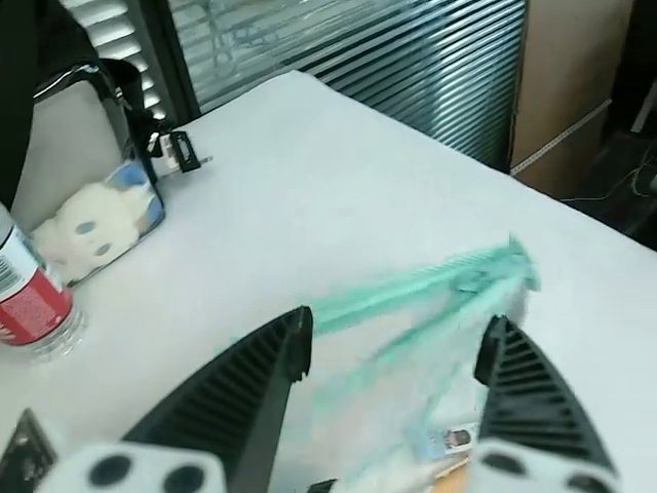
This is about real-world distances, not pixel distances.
Measured point to point, the spot at pixel [205, 102] and the spot at pixel [563, 242] are 48.7 cm apart.
Between the spot at pixel [344, 144] and the spot at pixel [394, 455], the one closer to the camera is the spot at pixel [394, 455].
Comparing the spot at pixel [285, 221] with the spot at pixel [205, 102], the object at greater depth is the spot at pixel [205, 102].
Given the spot at pixel [563, 242] and the spot at pixel [6, 68], the farther one from the lens is the spot at pixel [563, 242].
